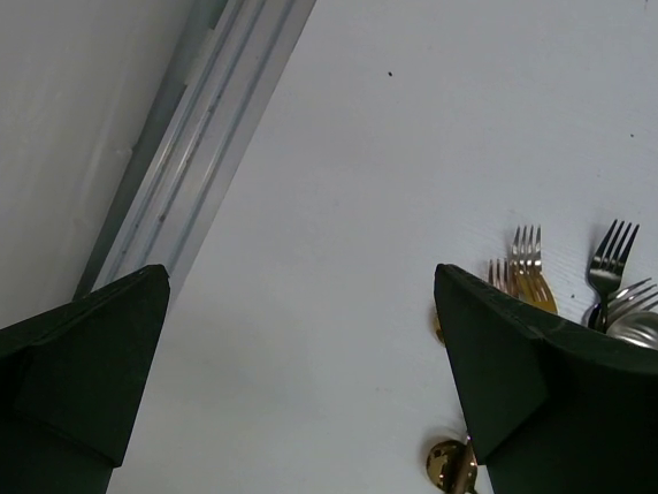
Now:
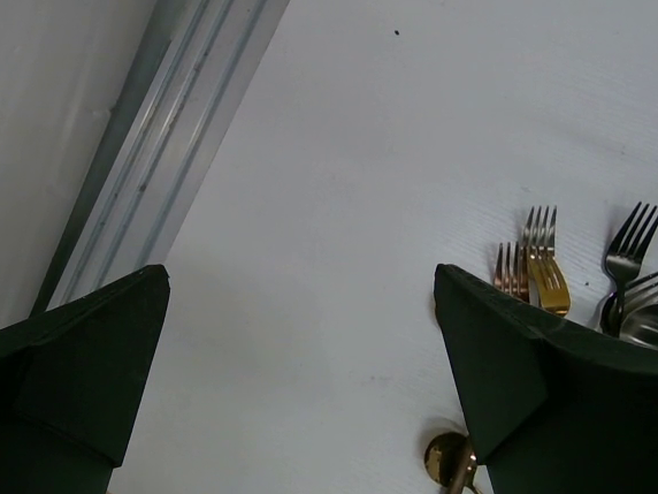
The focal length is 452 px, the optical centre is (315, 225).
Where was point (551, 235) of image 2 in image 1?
[537, 251]
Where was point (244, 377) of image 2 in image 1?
[257, 391]
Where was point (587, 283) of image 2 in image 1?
[572, 296]
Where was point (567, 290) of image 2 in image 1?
[554, 303]
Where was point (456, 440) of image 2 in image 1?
[456, 447]
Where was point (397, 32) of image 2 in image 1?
[390, 74]
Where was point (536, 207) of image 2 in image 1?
[522, 227]
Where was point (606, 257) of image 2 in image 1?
[589, 271]
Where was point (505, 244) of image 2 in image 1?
[495, 261]
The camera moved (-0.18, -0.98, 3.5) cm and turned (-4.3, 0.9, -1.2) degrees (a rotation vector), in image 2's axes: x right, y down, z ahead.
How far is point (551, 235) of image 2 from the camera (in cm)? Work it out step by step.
Match in image 1: (537, 251)
Lens distortion: small
Corrected for the turn = (537, 251) rotated by (4.3, -0.9, 1.2) degrees = (528, 222)
Disparity in x = 528 − 551 = -23 px
Pixels from centre = 528 − 315 = 213 px
Depth = (focal length × move right − pixels from centre × move ahead) / disparity = (452 × (-0.18) − 213 × 3.5) / (-23) = (-81.36 − 745.5) / (-23) = -826.86 / (-23) = 36.0 cm
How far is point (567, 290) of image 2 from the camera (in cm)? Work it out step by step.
Match in image 1: (554, 303)
Lens distortion: small
Corrected for the turn = (554, 303) rotated by (4.3, -0.9, 1.2) degrees = (541, 273)
Disparity in x = 541 − 567 = -26 px
Pixels from centre = 541 − 315 = 226 px
Depth = (focal length × move right − pixels from centre × move ahead) / disparity = (452 × (-0.18) − 226 × 3.5) / (-26) = (-81.36 − 791) / (-26) = -872.36 / (-26) = 33.6 cm
